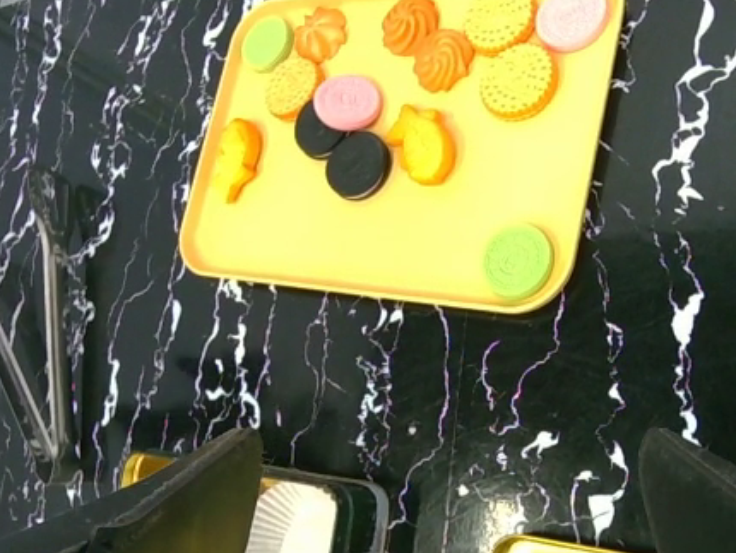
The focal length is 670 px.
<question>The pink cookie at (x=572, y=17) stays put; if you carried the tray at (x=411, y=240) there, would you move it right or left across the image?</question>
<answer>right</answer>
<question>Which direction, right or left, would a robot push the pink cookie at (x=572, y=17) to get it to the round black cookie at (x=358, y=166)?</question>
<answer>left</answer>
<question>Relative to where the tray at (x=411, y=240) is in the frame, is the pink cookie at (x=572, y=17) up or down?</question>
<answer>up</answer>
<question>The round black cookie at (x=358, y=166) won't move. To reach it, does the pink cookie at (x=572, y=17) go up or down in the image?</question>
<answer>down</answer>
